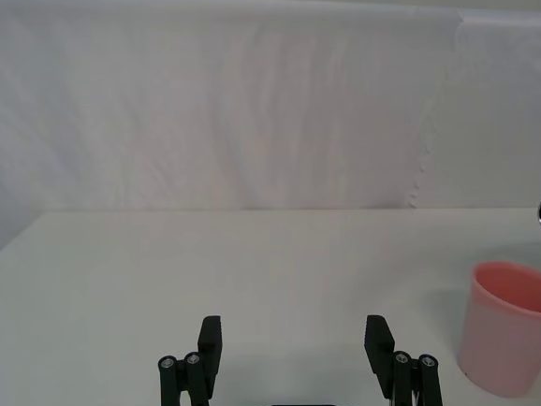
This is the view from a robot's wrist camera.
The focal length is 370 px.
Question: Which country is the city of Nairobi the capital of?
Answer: Nairobi is the capital of Kenya.

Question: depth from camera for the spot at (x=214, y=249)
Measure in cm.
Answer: 49.8 cm.

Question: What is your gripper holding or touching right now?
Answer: My gripper isn't holding anything; the black fingers are open and empty.

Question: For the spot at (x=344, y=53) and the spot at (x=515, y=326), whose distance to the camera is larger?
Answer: The spot at (x=344, y=53).

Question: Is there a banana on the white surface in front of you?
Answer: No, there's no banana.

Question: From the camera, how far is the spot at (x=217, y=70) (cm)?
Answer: 50.8 cm.

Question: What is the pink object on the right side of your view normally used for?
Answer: It looks like a cup, which is normally used for holding drinks.

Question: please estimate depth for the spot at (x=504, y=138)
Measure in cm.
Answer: 59.1 cm.

